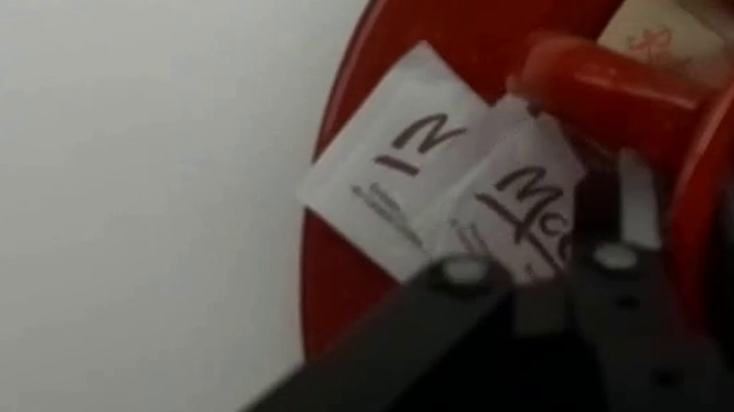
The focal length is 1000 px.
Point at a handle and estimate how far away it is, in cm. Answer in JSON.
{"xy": [611, 90], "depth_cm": 17.5}
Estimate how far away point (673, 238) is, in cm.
14.8
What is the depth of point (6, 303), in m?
0.220
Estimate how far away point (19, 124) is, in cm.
22.2
